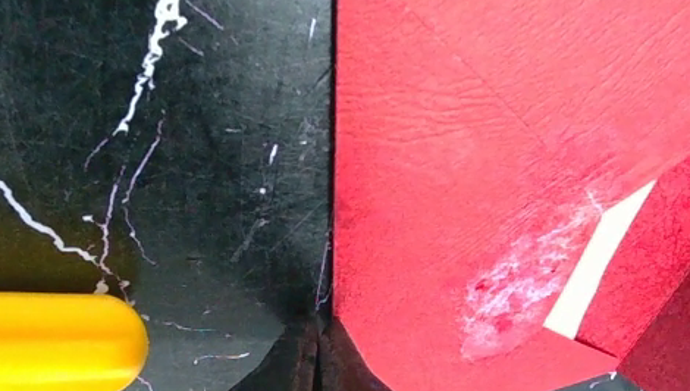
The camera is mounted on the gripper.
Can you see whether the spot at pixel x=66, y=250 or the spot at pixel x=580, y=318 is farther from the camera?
the spot at pixel x=580, y=318
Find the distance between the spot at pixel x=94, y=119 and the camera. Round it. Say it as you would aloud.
nine centimetres
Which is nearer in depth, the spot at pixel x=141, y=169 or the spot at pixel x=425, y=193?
the spot at pixel x=141, y=169
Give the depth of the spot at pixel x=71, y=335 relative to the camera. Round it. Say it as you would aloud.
ten centimetres
